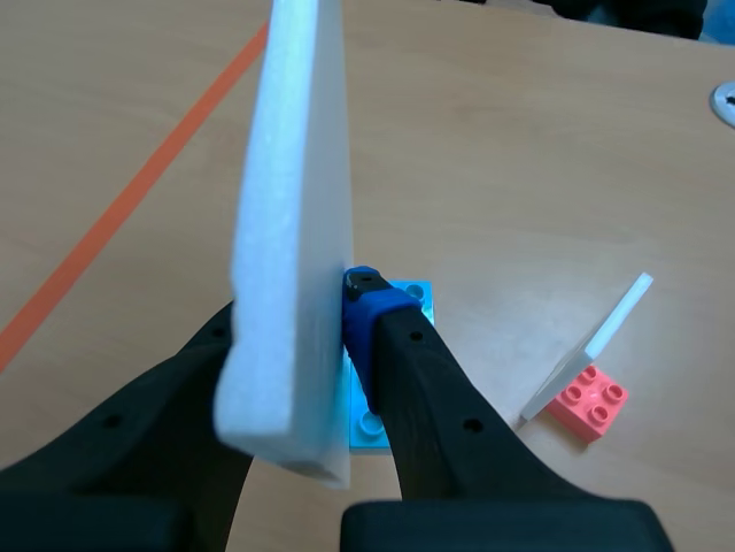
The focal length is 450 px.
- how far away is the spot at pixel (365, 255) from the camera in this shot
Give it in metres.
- 0.322 metres.
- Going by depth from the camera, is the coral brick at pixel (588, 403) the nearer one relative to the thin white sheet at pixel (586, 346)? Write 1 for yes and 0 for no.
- 0
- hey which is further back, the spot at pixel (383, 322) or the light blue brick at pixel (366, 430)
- The light blue brick at pixel (366, 430).
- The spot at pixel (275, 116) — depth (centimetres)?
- 7.4 centimetres.
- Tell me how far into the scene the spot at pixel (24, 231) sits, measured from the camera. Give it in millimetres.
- 335 millimetres.
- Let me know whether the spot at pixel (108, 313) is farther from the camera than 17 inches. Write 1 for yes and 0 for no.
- 0
